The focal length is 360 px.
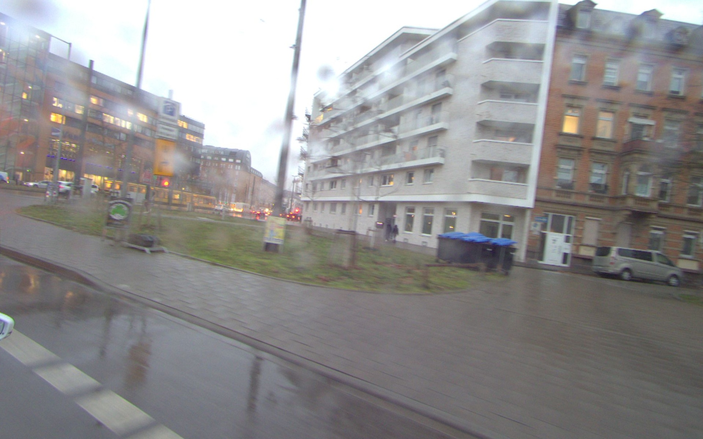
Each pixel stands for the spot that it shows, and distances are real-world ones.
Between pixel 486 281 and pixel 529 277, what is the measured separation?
5002mm

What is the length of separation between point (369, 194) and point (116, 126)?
32.7 meters

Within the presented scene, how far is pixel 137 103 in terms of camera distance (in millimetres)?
8720

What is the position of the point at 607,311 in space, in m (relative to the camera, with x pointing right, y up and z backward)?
(6.38, -1.98, -9.05)

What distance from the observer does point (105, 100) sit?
839cm

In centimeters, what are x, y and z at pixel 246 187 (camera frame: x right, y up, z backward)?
(-295, 113, -1004)

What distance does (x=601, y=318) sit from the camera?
7793 millimetres

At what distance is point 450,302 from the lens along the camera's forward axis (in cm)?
773

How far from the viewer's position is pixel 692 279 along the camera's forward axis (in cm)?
2601

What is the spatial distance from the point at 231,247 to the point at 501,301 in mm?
8673

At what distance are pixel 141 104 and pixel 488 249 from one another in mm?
13193

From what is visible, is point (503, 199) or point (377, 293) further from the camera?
point (503, 199)

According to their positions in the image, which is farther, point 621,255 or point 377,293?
point 621,255

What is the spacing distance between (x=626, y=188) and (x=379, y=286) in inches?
1002

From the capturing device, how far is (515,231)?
89.0ft

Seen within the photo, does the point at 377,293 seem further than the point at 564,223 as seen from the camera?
No

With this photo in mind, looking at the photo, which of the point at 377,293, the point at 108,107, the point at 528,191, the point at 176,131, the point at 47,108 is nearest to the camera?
the point at 377,293

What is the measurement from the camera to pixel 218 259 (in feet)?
31.1

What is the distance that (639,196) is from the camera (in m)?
24.6

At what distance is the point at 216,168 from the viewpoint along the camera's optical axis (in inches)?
384

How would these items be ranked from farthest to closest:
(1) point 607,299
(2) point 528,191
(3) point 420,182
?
(3) point 420,182 > (2) point 528,191 > (1) point 607,299

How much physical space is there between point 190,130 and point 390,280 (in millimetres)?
6399

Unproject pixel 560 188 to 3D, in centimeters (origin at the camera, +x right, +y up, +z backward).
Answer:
(1467, 281, -2564)
